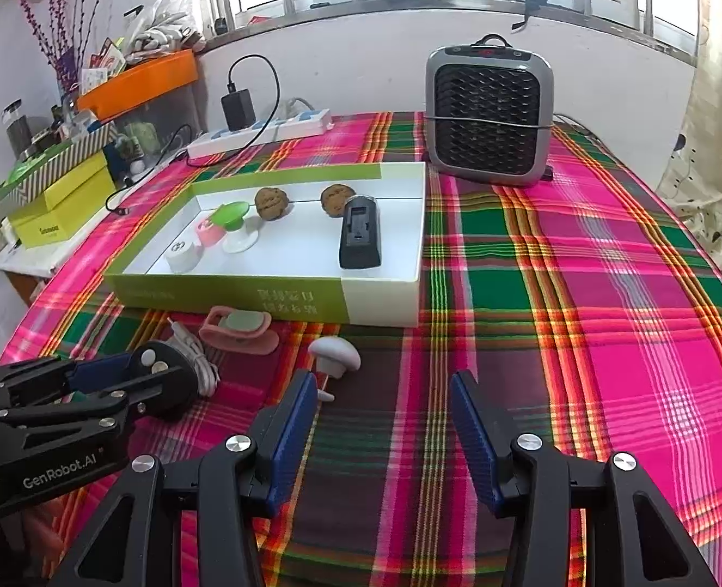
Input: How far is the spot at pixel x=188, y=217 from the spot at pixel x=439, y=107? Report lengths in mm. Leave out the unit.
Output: 267
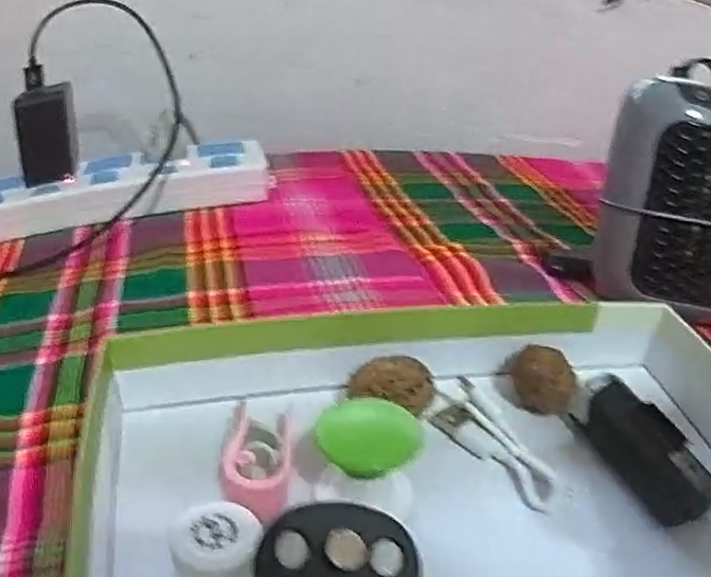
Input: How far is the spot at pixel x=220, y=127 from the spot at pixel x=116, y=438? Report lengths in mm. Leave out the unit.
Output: 413
